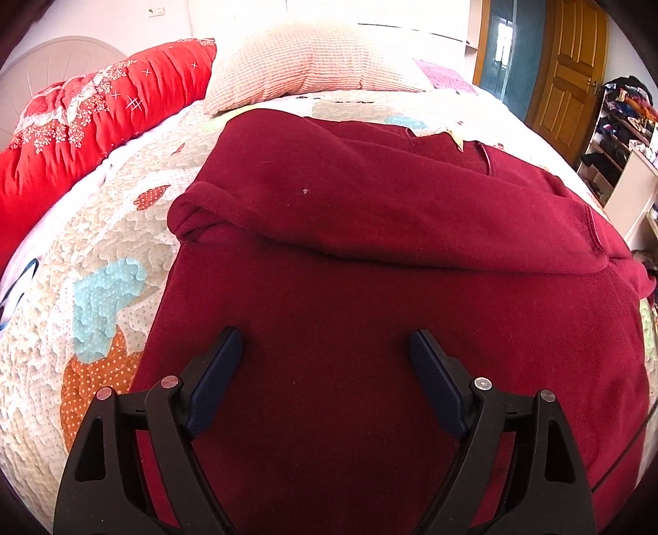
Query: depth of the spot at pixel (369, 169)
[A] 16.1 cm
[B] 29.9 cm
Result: [A] 16.1 cm
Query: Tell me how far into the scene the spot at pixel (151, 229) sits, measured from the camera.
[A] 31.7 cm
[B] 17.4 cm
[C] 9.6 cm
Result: [B] 17.4 cm
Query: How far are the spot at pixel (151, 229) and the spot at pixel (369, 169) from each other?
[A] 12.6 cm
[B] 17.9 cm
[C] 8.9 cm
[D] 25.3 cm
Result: [B] 17.9 cm
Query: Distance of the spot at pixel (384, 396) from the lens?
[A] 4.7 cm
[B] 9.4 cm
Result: [B] 9.4 cm
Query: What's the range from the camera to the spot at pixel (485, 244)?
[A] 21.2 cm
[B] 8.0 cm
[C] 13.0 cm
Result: [C] 13.0 cm
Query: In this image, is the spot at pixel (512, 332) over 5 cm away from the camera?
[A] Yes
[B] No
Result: [A] Yes
